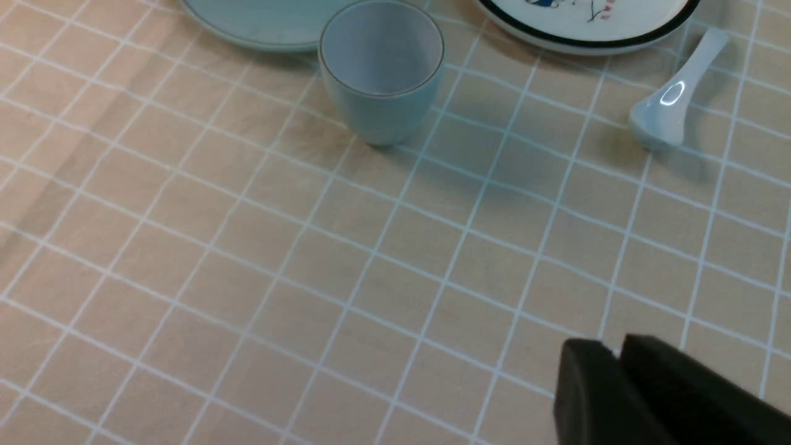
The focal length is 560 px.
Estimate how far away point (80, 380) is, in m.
0.319
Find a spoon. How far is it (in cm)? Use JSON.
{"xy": [657, 115], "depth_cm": 38.8}
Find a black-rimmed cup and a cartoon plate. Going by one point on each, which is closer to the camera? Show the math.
Black-rimmed cup: at (380, 44), depth ≈ 35.2 cm
Cartoon plate: at (575, 26), depth ≈ 42.4 cm
Comparison: 35.2 < 42.4
Closer to the camera: black-rimmed cup
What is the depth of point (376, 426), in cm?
31.4
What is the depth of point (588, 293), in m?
0.348
